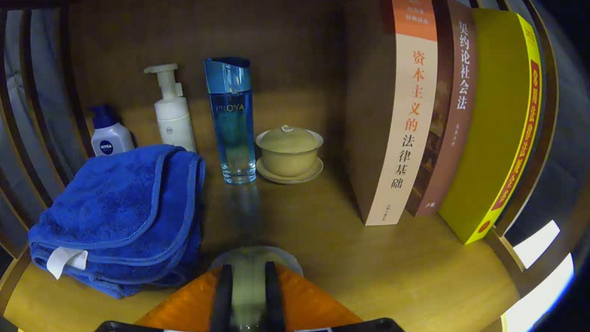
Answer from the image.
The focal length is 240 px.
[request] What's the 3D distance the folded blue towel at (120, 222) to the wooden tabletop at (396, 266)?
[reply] about 9.9 inches
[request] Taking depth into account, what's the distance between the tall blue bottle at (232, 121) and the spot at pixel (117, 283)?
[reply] about 8.5 inches
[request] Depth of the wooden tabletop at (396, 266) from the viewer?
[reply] about 8.0 inches
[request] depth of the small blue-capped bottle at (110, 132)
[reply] about 10.2 inches
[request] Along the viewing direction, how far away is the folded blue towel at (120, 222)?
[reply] about 6.1 inches
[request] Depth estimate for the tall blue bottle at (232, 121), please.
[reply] about 10.0 inches
